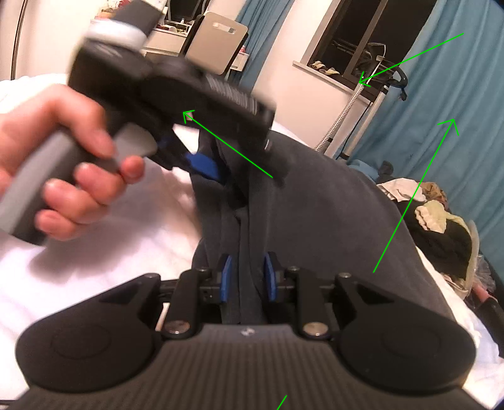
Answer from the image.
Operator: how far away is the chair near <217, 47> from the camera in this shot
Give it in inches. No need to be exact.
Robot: approx. 41 inches
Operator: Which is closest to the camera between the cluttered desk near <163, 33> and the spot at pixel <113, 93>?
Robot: the spot at pixel <113, 93>
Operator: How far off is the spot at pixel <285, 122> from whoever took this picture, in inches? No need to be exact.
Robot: approx. 64 inches
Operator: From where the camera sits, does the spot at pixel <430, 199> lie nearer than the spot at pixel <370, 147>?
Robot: yes
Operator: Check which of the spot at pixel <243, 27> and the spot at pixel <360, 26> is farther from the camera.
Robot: the spot at pixel <360, 26>
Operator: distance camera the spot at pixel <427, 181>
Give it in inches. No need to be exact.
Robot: approx. 42 inches
